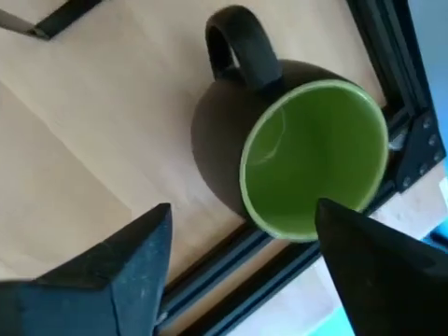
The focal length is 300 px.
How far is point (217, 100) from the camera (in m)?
0.162
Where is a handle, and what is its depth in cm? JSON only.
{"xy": [235, 33], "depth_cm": 13.3}
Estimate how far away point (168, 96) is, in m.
0.221
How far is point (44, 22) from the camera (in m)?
0.186
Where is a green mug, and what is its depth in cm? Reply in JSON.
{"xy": [289, 131], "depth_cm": 21.0}
